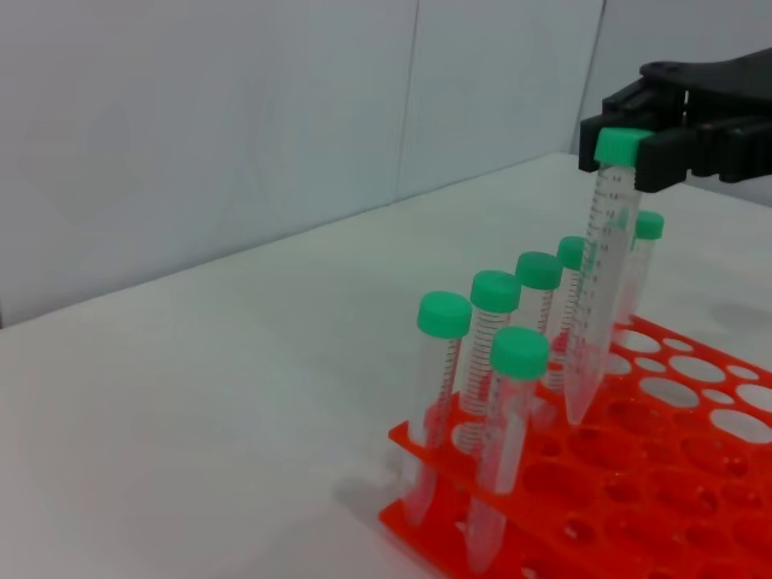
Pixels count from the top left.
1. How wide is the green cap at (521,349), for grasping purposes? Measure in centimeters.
2.0 cm
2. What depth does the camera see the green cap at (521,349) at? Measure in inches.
10.2 in
